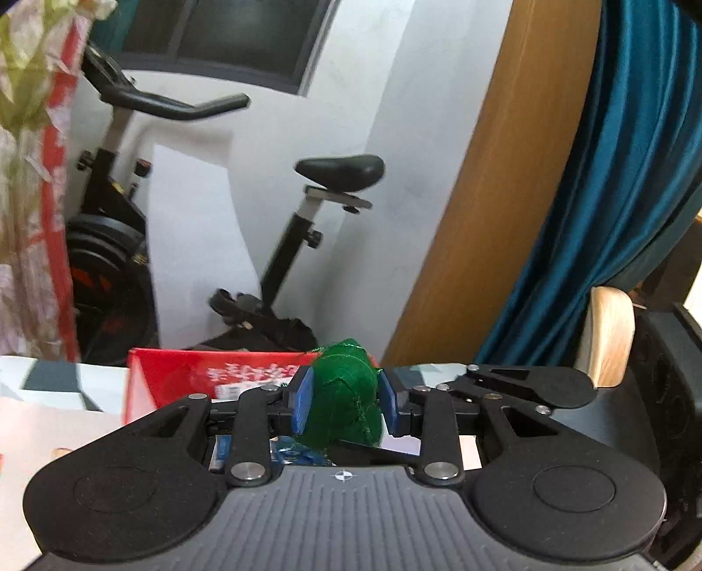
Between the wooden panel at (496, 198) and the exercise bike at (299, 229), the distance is 21 inches.
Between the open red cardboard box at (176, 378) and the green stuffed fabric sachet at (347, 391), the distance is 11 inches.
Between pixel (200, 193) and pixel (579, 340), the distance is 42 inches.
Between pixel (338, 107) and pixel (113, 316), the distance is 39 inches.
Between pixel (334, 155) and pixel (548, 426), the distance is 46 inches.
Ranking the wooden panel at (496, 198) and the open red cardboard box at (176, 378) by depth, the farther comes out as the wooden panel.
